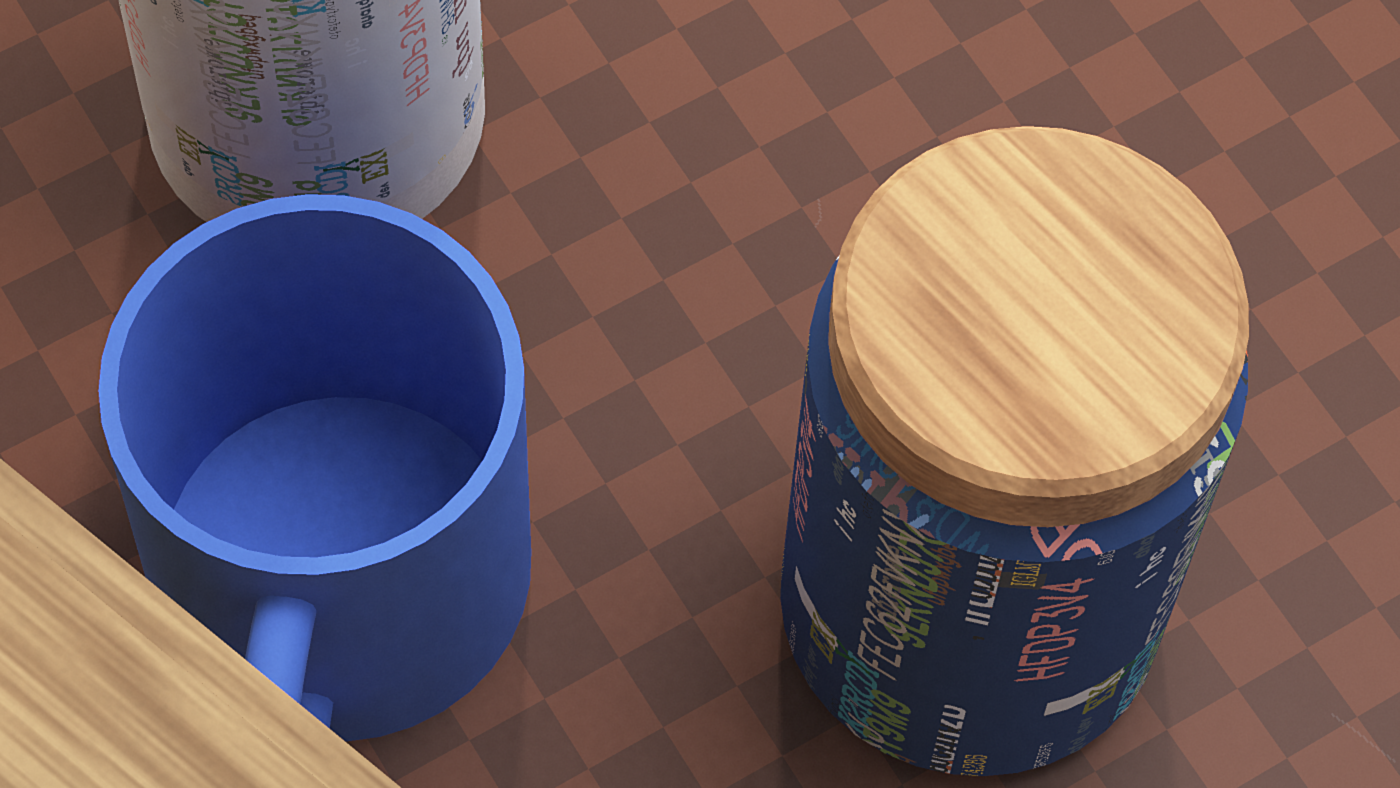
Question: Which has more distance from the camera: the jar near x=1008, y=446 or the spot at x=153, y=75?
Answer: spot at x=153, y=75

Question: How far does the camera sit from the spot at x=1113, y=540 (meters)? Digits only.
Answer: 0.559

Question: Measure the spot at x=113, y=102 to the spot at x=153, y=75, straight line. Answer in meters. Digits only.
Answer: 0.053

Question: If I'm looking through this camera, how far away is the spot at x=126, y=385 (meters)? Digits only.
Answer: 0.607

